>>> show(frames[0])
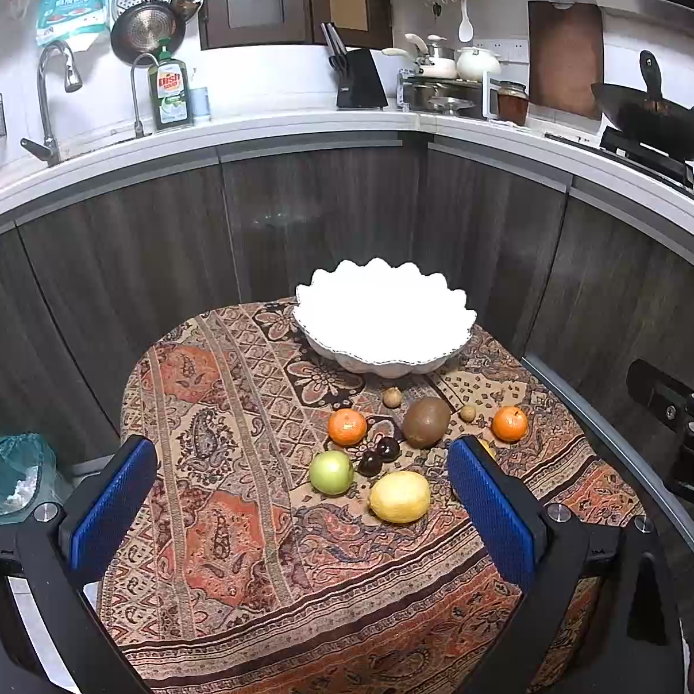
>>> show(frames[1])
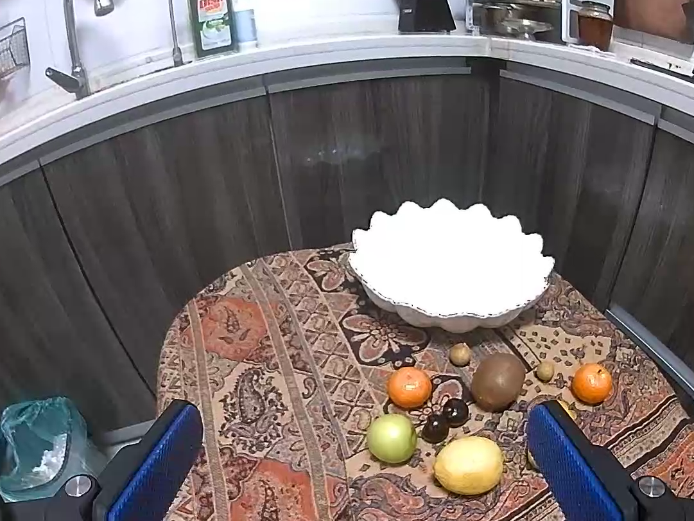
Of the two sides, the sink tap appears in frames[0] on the left.
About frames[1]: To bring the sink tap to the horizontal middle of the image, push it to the right.
